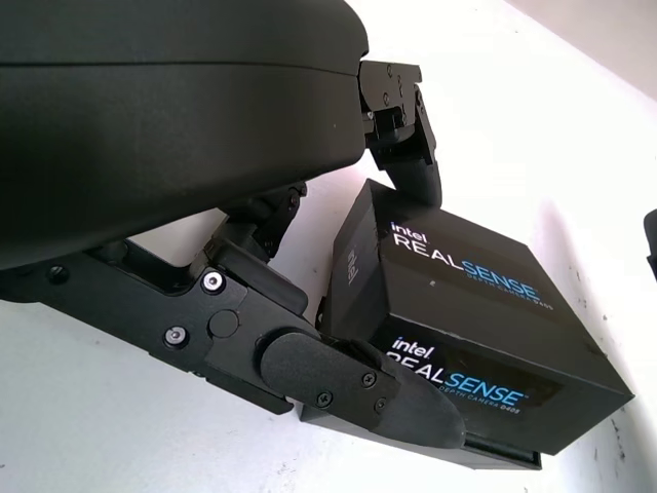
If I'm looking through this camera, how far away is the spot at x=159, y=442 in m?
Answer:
0.141 metres.
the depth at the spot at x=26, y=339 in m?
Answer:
0.138 metres.
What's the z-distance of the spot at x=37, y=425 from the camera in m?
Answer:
0.128 metres.
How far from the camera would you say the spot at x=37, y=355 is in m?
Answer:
0.137 metres.
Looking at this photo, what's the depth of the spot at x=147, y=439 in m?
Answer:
0.140 metres.
